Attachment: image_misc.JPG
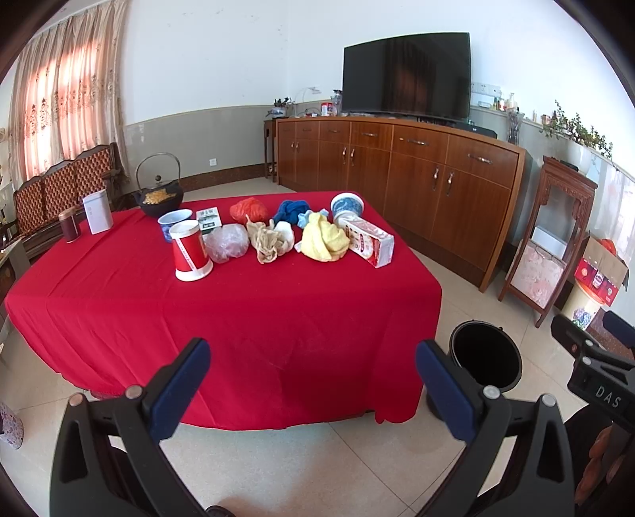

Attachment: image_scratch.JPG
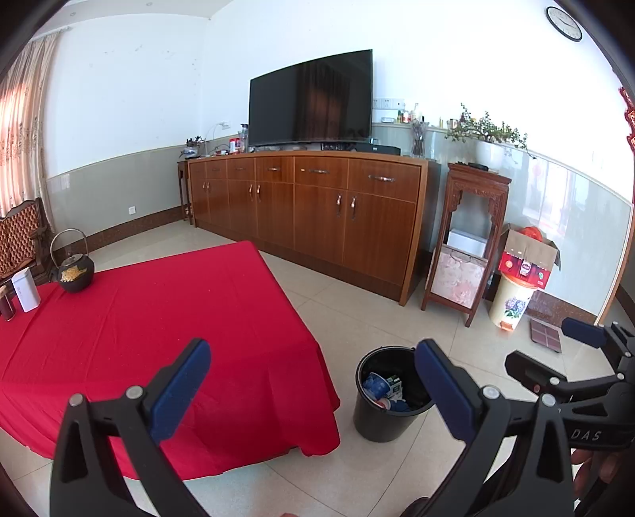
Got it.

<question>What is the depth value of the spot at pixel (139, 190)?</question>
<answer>about 221.6 centimetres</answer>
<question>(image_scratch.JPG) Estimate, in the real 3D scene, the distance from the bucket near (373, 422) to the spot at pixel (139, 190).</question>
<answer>about 306.8 centimetres</answer>
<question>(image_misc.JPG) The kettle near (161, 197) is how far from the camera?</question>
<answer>about 56.8 centimetres</answer>
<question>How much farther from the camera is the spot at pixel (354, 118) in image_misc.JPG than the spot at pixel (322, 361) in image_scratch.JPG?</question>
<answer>98.1 centimetres</answer>
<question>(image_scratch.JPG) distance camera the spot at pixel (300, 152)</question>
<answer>about 131.6 centimetres</answer>
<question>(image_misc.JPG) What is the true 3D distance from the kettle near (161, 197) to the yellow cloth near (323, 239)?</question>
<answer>about 50.9 centimetres</answer>
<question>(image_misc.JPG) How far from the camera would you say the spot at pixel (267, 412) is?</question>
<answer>about 46.3 centimetres</answer>
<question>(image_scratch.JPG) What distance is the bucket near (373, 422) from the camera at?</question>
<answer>about 53.8 centimetres</answer>
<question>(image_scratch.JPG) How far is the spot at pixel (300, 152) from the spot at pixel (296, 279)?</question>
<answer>about 78.1 centimetres</answer>
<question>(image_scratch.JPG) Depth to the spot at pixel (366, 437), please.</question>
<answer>about 60.0 centimetres</answer>
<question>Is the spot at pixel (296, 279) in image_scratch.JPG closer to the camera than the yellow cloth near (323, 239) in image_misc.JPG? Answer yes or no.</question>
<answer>no</answer>
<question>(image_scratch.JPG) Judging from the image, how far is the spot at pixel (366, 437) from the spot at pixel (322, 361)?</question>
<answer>about 40.8 centimetres</answer>
